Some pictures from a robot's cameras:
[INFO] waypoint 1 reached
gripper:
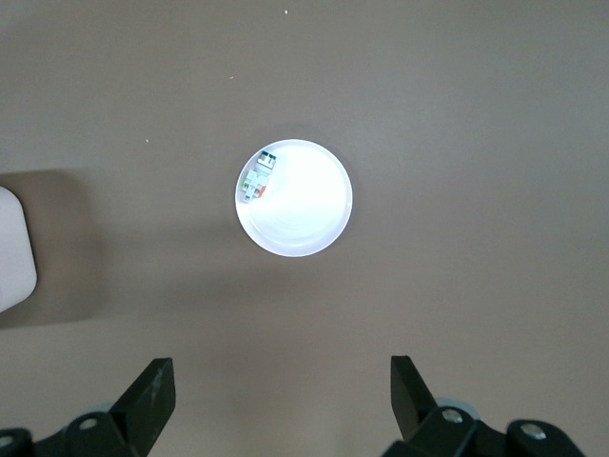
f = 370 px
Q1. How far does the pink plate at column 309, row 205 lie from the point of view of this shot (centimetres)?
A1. 59.2

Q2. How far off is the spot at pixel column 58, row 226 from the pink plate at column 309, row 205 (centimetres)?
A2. 41.7

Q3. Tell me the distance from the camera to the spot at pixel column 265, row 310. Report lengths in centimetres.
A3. 62.0

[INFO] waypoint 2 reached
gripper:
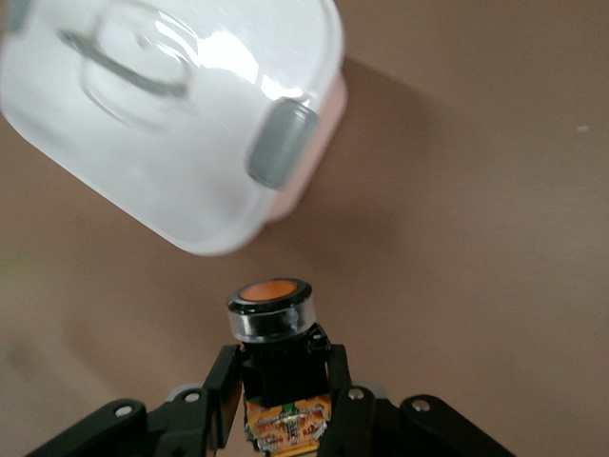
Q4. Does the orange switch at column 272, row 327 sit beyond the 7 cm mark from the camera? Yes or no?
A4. Yes

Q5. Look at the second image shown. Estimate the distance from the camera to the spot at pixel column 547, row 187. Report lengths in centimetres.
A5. 35.0

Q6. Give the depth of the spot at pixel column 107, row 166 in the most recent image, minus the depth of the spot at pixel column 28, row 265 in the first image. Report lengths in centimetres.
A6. -25.2

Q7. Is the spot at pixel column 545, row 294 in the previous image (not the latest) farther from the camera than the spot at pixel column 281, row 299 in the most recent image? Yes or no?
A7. Yes

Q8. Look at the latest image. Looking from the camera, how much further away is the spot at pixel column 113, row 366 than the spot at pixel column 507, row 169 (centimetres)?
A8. 18.0

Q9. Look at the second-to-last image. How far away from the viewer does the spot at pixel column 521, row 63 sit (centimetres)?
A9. 56.2

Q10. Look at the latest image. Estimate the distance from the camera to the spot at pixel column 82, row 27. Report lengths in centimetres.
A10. 33.5

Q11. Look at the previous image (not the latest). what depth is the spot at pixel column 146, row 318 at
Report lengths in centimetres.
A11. 62.4

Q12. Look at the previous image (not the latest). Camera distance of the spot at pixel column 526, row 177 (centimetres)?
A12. 58.6

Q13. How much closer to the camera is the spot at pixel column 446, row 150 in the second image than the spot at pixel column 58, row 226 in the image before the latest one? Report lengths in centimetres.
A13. 22.6

